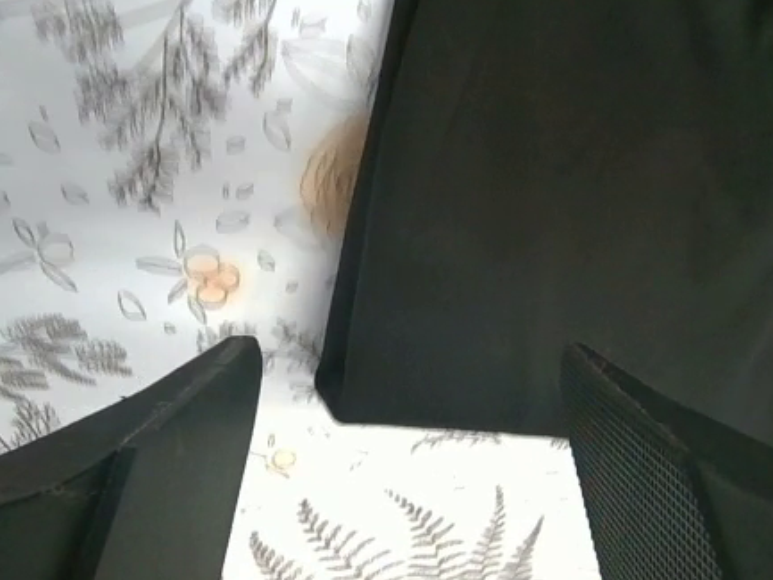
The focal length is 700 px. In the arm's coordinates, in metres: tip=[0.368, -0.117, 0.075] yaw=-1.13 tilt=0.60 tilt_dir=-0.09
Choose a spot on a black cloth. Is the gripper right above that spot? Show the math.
Black cloth: at (684, 124)
Spot straight below the gripper: (338, 258)
Error right in the picture ≈ 0.107 m
Error up in the picture ≈ 0.035 m
Picture right, in the arm's axes = (cos(yaw), sin(yaw)) = (cos(-1.13), sin(-1.13)) = (0.427, -0.904)
Picture up, in the arm's axes = (-sin(yaw), cos(yaw)) = (0.904, 0.427)
Move = error right × picture right + error up × picture up = 0.107 × (0.427, -0.904) + 0.035 × (0.904, 0.427) = (0.077, -0.082) m
Goal = tip + move = (0.368, -0.117) + (0.077, -0.082) = (0.445, -0.199) m
Distance to move = √(0.077² + (-0.082)²) = 0.112 m
Lined up (within 0.02 m)? 0.112 ≥ 0.02, so no
